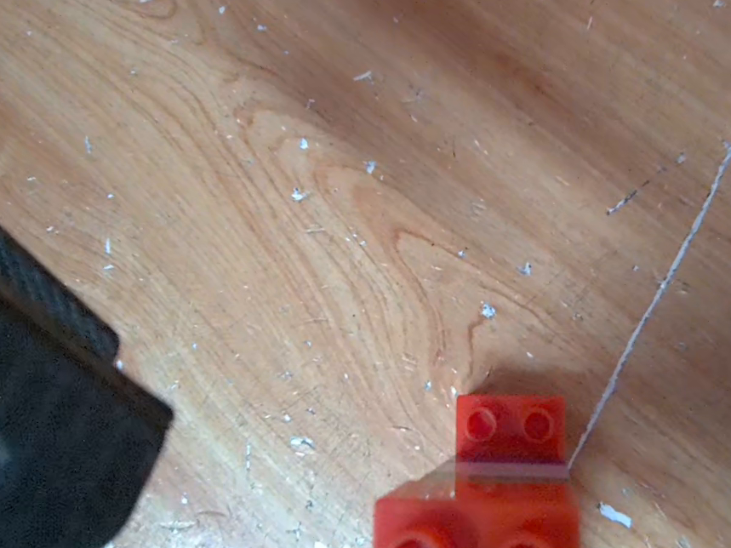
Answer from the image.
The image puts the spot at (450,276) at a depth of 191 mm.
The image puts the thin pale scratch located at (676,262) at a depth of 169 mm.
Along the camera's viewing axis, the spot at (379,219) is 202 mm out.
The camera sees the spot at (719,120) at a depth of 172 mm.
